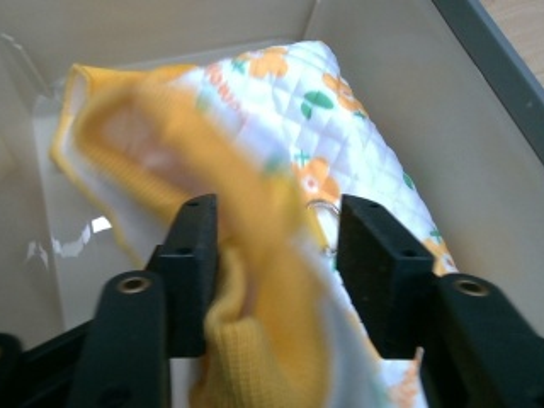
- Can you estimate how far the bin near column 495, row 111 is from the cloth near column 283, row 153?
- Best guess: 8.1 centimetres.
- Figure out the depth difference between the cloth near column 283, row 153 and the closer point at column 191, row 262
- My estimate is 8.2 centimetres.
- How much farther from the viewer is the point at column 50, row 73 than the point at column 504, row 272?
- About 2.8 centimetres further away.
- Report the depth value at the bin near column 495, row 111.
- Depth: 14.4 centimetres.
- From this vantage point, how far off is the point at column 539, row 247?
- Its depth is about 14.2 centimetres.
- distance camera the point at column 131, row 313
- Looks like 5.9 centimetres.
